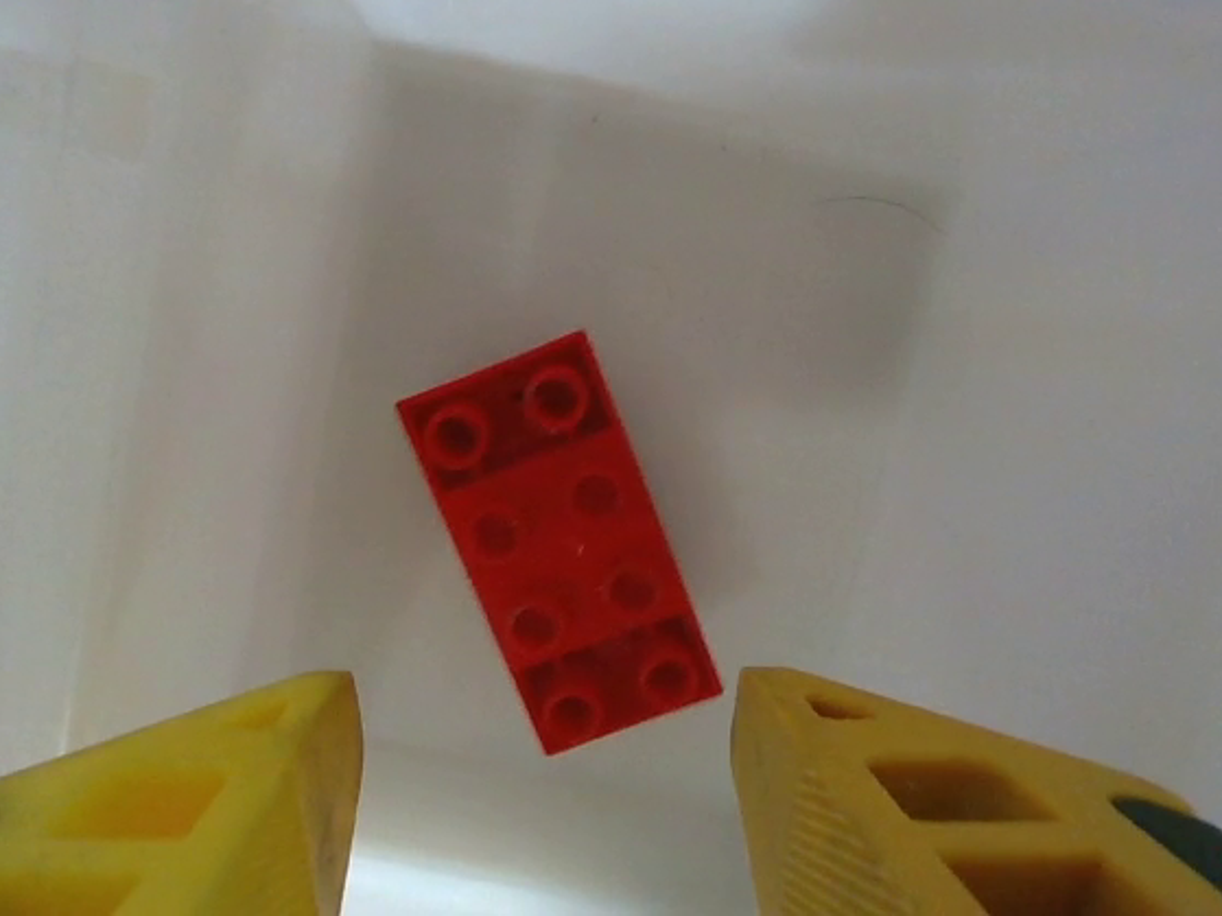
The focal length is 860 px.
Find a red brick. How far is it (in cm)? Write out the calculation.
Position in the image: (562, 538)
Endpoints: (490, 367), (632, 725)
Size in pixels = √((632 − 490)² + (725 − 367)²) = 385 px
True size ≈ 6.1 cm
Distance from the camera = focal length × true size / size in pixels = 860 × 6.1 / 385 = 13.6 cm
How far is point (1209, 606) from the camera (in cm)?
15.5
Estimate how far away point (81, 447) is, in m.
0.155
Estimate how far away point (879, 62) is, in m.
0.144
